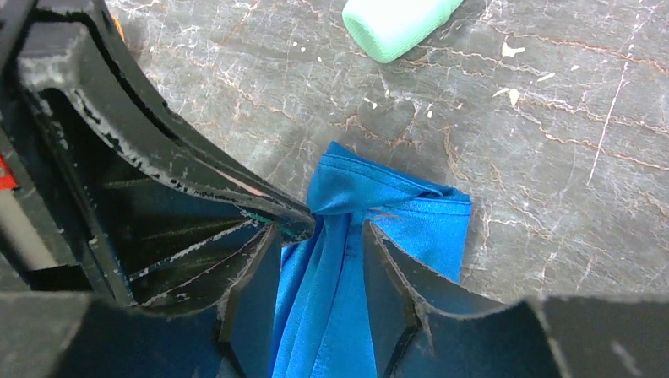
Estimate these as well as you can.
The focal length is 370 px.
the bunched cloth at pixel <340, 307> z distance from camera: 7 inches
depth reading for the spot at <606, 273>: 7 inches
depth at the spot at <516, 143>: 7 inches
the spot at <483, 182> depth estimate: 7 inches
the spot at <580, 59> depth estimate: 7 inches
